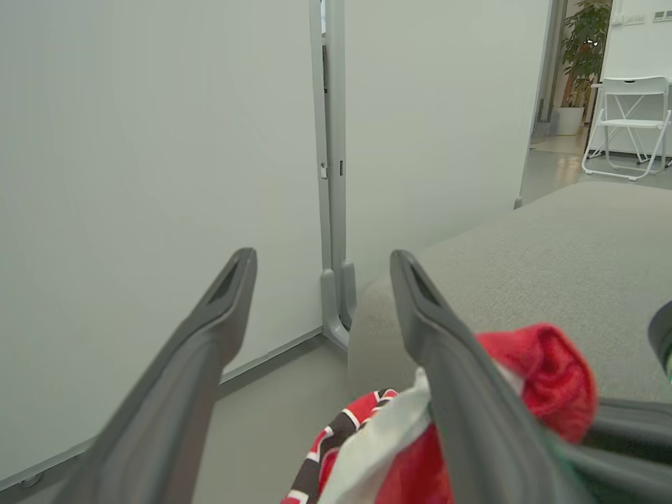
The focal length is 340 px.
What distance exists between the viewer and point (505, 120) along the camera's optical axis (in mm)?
1185

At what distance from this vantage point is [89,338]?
57.4 cm

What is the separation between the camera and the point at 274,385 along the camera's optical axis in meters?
0.847

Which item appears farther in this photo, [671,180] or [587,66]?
[587,66]

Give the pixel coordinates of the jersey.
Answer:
[355, 417]

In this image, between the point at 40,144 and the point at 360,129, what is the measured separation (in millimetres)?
617

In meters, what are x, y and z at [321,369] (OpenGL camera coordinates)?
(-0.038, -0.313, -0.899)

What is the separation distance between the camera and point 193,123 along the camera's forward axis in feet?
1.906

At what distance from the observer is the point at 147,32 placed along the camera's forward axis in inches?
19.47

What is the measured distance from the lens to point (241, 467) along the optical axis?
2.097 ft

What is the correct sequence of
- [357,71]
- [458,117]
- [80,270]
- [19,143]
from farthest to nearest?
[458,117], [357,71], [80,270], [19,143]

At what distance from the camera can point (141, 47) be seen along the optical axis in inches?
19.53

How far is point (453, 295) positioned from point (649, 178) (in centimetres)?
303.3

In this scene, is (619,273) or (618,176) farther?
(618,176)

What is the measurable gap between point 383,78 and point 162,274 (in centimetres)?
65.8

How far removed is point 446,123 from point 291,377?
0.828 m

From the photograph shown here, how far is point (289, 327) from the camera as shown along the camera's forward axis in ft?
2.826

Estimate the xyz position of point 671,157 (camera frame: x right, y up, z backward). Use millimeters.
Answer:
(2603, 737, -2690)
